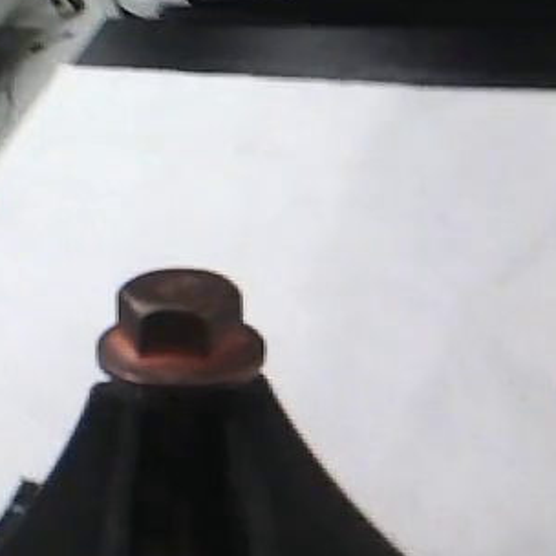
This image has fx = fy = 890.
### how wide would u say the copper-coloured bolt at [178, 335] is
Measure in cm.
1.6 centimeters

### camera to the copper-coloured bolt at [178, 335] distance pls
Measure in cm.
10.1 centimeters

